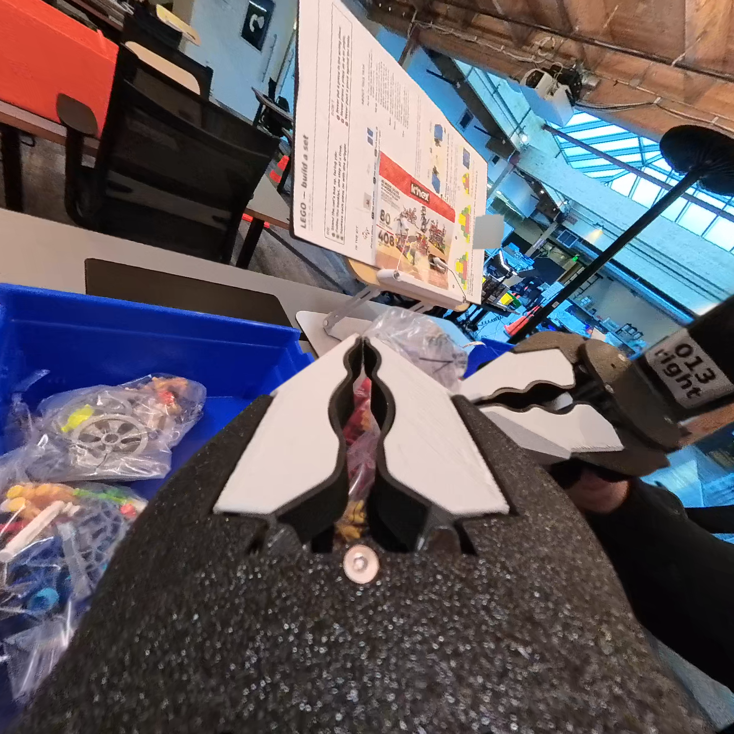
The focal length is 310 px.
Query: From where this photo was taken, how far away is the stand at <381, 139>, in inches? Number only.
Result: 15.8
Query: Order the spot at pixel <454, 10> and the blue bin at <159, 337> by distance to the camera: which is closest?
Result: blue bin at <159, 337>
Query: Under 9 inches from the camera, the spot at pixel <320, 388>?
Result: yes
Query: Which has the larger depth value, the spot at pixel <204, 226> or the spot at pixel <374, 201>?
Result: spot at pixel <204, 226>
Query: How far is the spot at pixel <6, 513> beyond the spot at pixel <427, 580> as seen from the camera, in inches? Number only.
Result: 3.5
Query: Let me know the depth of the spot at pixel <636, 598>. Report lengths in inches. Number only.
Result: 10.8
